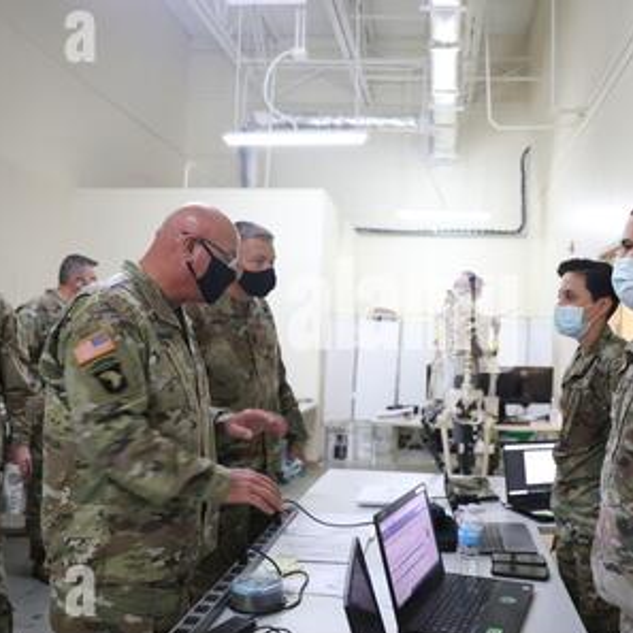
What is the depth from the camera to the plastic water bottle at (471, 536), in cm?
181.4
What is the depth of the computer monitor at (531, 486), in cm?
238.3
